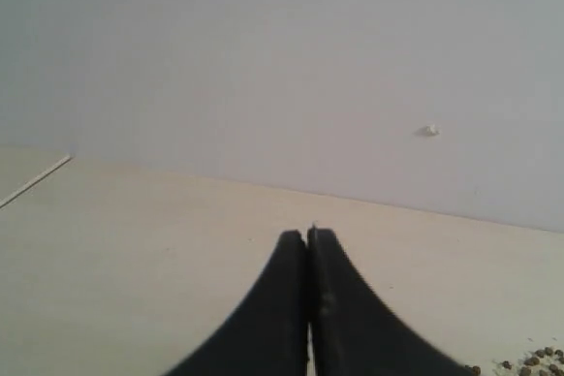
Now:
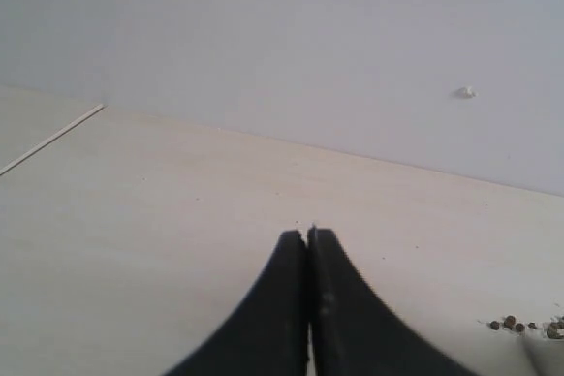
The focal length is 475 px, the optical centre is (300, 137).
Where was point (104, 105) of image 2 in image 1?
[70, 156]
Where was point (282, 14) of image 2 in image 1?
[248, 61]
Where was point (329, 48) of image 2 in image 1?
[295, 93]
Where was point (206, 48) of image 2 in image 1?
[174, 97]
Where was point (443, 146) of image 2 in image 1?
[412, 183]
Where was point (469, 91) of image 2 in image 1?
[432, 129]
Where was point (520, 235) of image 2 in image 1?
[491, 269]
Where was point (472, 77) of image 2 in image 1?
[434, 115]
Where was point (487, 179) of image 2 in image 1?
[457, 214]
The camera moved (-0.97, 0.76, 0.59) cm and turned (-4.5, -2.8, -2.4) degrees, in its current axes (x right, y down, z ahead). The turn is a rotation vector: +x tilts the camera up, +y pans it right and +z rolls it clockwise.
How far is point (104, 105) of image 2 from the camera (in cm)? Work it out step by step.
Same point in image 1: (70, 156)
Lens distortion: small
Corrected for the turn = (70, 156) rotated by (4.5, 2.8, 2.4) degrees = (98, 110)
Shift in x = 98 − 104 = -6 px, too small to triangulate
Depth by eye ≈ 73.5 cm
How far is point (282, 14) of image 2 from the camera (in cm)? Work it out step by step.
Same point in image 1: (248, 61)
Lens distortion: small
Corrected for the turn = (248, 61) rotated by (4.5, 2.8, 2.4) degrees = (275, 21)
Shift in x = 275 − 282 = -7 px, too small to triangulate
Depth by eye ≈ 61.5 cm
